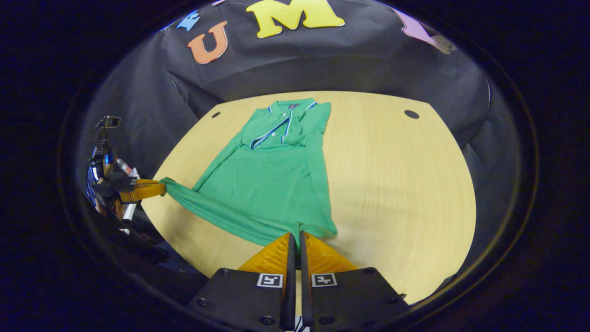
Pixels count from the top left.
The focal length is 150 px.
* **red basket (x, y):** No red basket in view
* **Distance (the shirt @ column 272, row 180, the spot at column 398, row 177) (centimetres):** 25.6
* **the spot at column 275, row 246 range from camera (centimetres):** 10.9
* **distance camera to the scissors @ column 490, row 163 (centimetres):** Scissors not found
